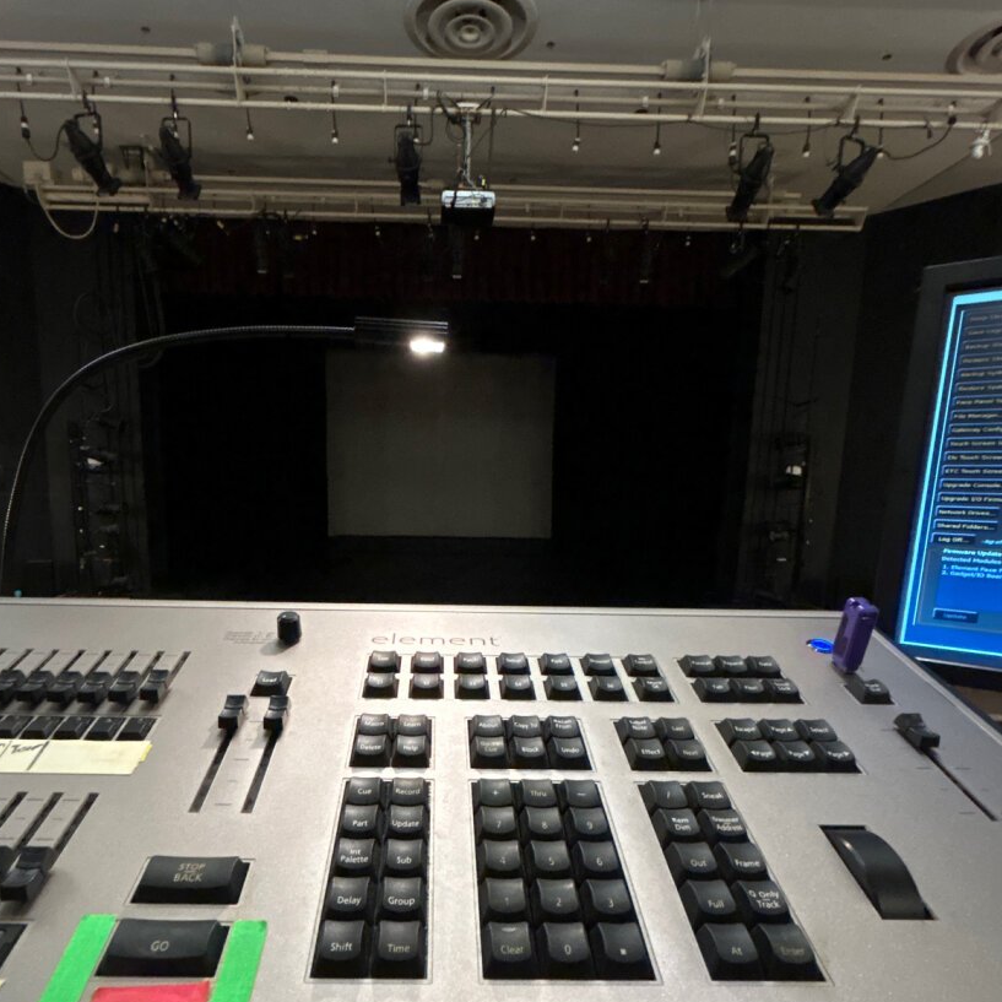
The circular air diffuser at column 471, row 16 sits 156.2 inches from the camera.
